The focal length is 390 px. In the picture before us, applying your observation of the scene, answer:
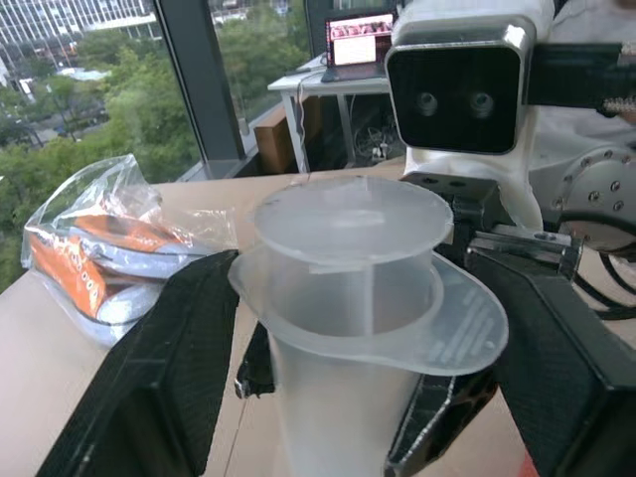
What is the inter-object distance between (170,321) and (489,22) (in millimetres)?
107

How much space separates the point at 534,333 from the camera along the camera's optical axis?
0.069 metres

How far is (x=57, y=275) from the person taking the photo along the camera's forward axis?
0.474 m

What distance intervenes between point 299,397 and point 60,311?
483 mm

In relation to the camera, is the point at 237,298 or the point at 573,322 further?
the point at 237,298

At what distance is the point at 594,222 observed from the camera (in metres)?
0.201

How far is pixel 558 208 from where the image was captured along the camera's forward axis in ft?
0.646

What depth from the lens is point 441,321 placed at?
0.253ft

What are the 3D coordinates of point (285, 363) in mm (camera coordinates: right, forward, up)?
(-7, 88, -29)

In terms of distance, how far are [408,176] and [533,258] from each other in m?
0.055

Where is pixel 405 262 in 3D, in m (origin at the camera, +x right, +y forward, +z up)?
(0.019, 0.081, -0.005)

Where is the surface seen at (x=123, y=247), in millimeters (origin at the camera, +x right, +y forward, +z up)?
(-216, 440, -13)

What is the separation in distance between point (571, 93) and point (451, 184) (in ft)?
0.138

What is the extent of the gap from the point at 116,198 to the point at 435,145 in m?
0.439

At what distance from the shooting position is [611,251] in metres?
0.219

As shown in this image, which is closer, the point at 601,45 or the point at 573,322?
the point at 573,322

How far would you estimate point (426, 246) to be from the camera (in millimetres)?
77

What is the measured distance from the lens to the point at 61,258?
46.5 centimetres

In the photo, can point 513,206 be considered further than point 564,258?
Yes

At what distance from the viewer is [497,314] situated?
7.5 cm

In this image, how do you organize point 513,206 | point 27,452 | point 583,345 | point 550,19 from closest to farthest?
point 583,345 < point 550,19 < point 513,206 < point 27,452

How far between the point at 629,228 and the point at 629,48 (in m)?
0.141

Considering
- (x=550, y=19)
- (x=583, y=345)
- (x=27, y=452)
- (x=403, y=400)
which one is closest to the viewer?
(x=583, y=345)
